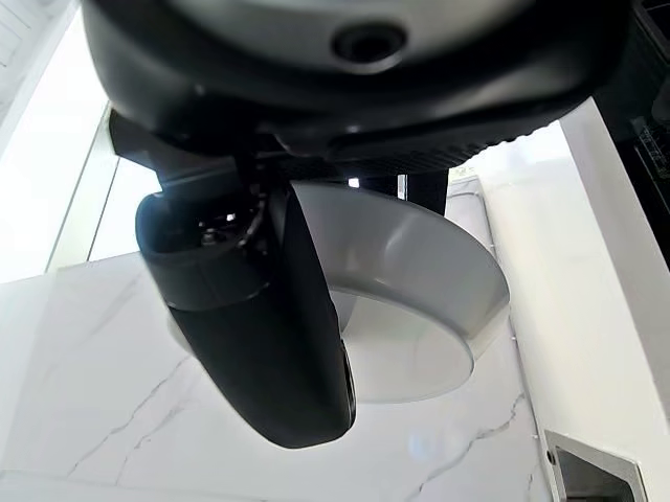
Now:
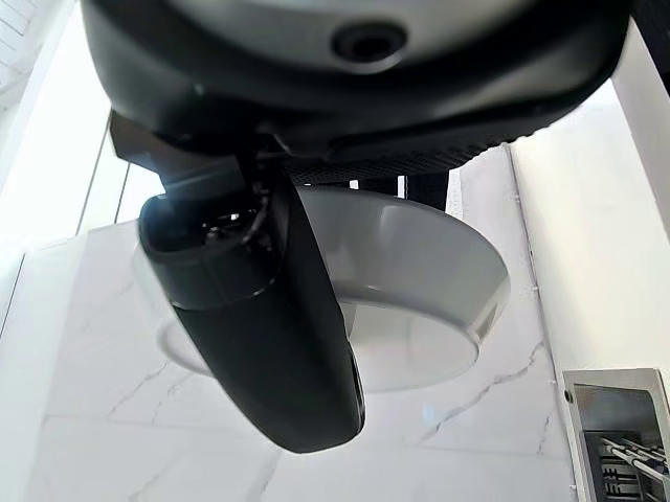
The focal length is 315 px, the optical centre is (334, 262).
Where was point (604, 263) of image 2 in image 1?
[579, 336]
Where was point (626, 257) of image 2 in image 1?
[600, 340]
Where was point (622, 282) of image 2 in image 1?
[597, 362]
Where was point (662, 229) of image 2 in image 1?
[634, 327]
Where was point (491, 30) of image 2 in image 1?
on the gripper
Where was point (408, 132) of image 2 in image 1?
on the gripper
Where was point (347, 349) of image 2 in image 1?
on the gripper
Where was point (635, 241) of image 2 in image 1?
[609, 327]
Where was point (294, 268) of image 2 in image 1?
on the gripper
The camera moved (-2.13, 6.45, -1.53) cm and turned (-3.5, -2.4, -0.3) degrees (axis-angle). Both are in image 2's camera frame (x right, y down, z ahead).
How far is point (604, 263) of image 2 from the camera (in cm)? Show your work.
In image 1: (579, 336)
Lens distortion: small
Without the rotation = (579, 336) rotated by (3.5, 2.4, 0.3) degrees = (597, 319)
Disparity in y = 319 - 263 = 56 px
Pixels from centre = 319 - 262 = 57 px
Depth = (focal length * move down - pixels from centre * move ahead) / disparity = (315 * 6.45 - 57 * (-1.53)) / 56 = (2031.75 - (-87.21)) / 56 = 2118.96 / 56 = 37.8 cm
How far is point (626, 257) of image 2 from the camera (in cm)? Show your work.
In image 1: (600, 340)
Lens distortion: small
Without the rotation = (600, 340) rotated by (3.5, 2.4, 0.3) degrees = (619, 324)
Disparity in y = 324 - 257 = 67 px
Pixels from centre = 324 - 262 = 62 px
Depth = (focal length * move down - pixels from centre * move ahead) / disparity = (315 * 6.45 - 62 * (-1.53)) / 67 = (2031.75 - (-94.86)) / 67 = 2126.61 / 67 = 31.7 cm
